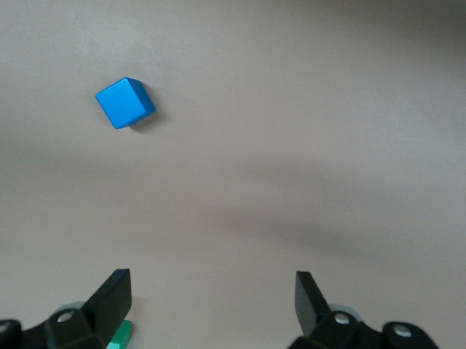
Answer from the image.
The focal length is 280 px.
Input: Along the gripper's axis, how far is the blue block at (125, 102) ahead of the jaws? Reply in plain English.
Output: The approach depth from the fingertips to the blue block at (125, 102) is about 21.2cm.
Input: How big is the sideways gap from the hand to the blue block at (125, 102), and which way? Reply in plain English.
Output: The left/right gap between the gripper fingers and the blue block at (125, 102) measures 12.7cm left.
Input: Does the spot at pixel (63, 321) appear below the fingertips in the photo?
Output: Yes.
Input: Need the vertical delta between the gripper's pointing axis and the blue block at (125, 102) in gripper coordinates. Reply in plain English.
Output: The up/down move of the end effector in its own frame that lines it up with the blue block at (125, 102) is 13.0cm up.
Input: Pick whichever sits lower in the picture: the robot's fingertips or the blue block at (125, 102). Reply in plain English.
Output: The robot's fingertips are lower in the picture.
